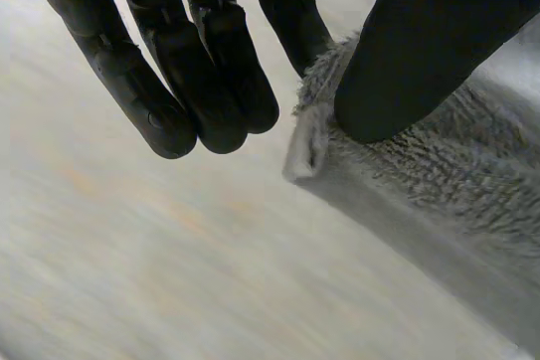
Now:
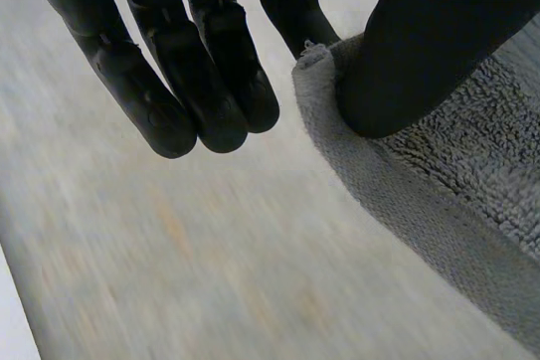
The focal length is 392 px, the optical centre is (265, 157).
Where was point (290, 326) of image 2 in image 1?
[225, 228]
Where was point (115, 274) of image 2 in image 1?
[36, 240]
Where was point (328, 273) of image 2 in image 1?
[246, 170]
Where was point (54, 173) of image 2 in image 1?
out of view
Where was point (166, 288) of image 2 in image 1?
[94, 236]
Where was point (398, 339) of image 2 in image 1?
[322, 206]
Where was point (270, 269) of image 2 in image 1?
[189, 183]
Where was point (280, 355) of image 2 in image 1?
[223, 256]
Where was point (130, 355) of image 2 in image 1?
[81, 307]
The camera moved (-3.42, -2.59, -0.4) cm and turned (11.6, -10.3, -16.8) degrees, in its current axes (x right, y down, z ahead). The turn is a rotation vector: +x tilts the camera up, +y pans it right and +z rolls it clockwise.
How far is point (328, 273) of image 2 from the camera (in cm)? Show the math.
In image 1: (246, 170)
Lens distortion: small
With the camera's turn undone = (246, 170) rotated by (-11.6, 10.3, 16.8) degrees = (301, 255)
Parallax in x = 301 − 328 = -27 px
Pixels from centre = 301 − 265 = 36 px
Depth = (focal length × move right − pixels from centre × move ahead) ÷ parallax = (392 × (-3.42) − 36 × (-0.4)) ÷ (-27) = (-1340.64 − (-14.4)) ÷ (-27) = -1326.24 ÷ (-27) = 49.1 cm
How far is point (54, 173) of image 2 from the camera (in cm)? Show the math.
In image 1: out of view, so can't triangulate
Depth ≈ 59.5 cm
